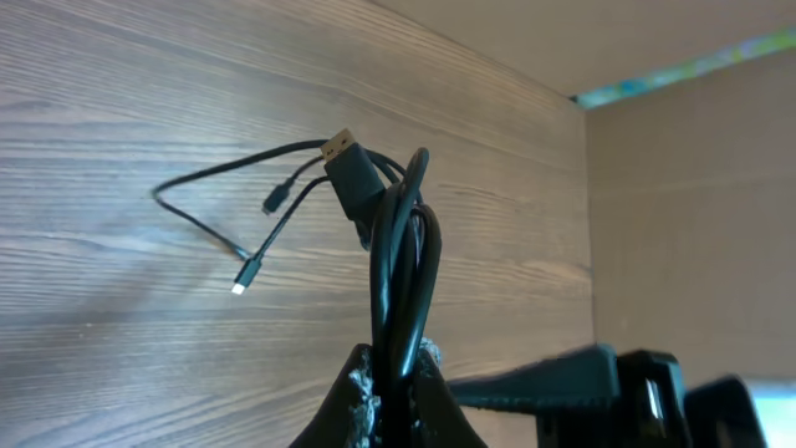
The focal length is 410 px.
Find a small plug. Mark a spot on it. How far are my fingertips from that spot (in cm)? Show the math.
Where the fingertips would meet: at (395, 367), depth ≈ 9.5 cm
Small plug: at (246, 274), depth ≈ 46.3 cm
Forward = object depth - fingertip depth = 46.3 - 9.5 = 36.8 cm
Right of the fingertips ≈ -17.4 cm
Down from the fingertips ≈ 2.4 cm
Distance = sqrt(forward^2 + right^2 + down^2) = sqrt(36.8^2 + (-17.4)^2 + 2.4^2) = 40.8 cm
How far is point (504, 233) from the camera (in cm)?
74.6
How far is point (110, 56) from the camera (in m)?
0.402
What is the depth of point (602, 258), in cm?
90.7
